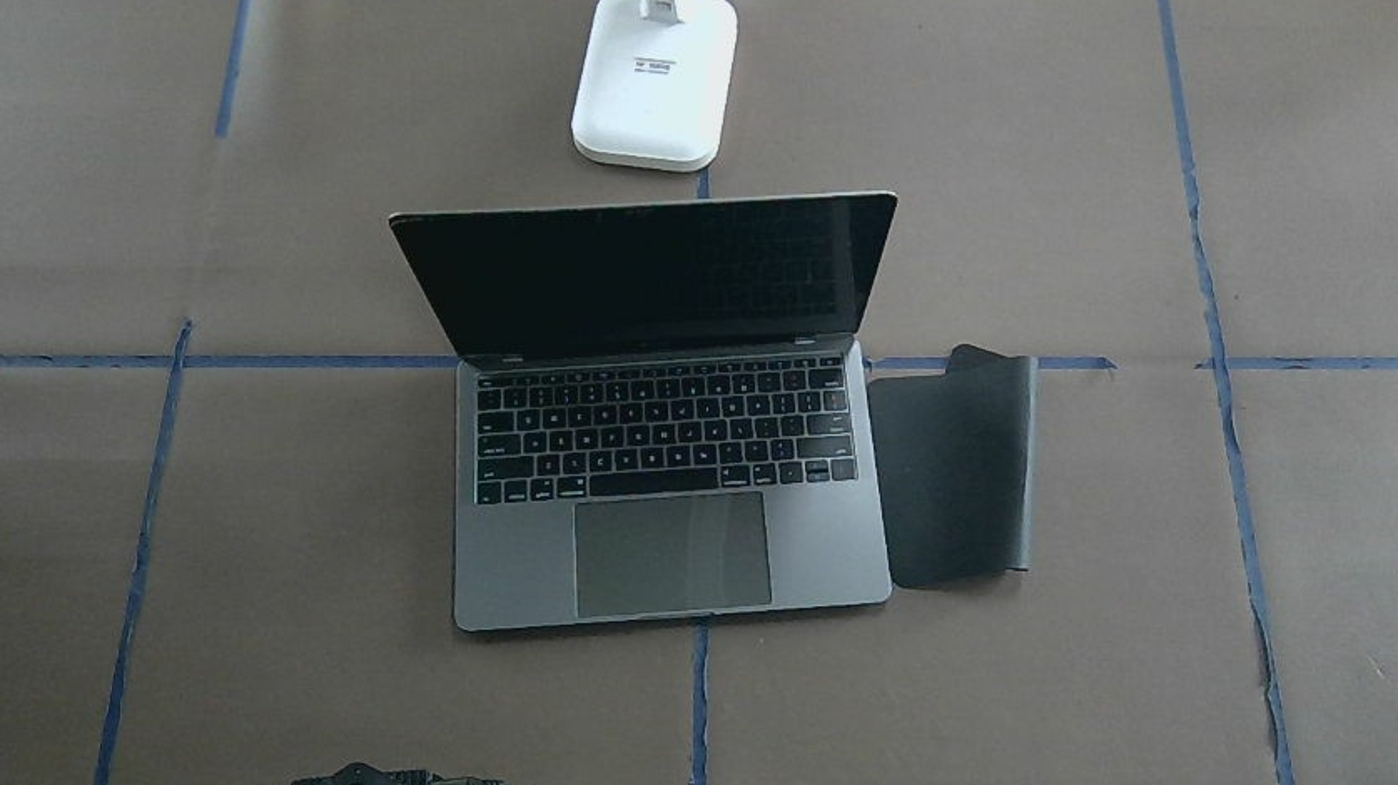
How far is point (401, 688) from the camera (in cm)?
80.6
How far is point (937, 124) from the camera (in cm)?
97.9
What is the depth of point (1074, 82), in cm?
99.2
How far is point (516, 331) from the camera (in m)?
0.89
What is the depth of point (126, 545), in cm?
84.3
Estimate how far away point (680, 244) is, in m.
0.91
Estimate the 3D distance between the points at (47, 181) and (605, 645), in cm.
60.3
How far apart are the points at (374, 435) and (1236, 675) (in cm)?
64.7
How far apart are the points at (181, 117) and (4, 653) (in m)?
0.46
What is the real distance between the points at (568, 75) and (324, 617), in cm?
49.1
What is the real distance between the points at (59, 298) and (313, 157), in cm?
22.4
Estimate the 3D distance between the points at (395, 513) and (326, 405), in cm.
10.7
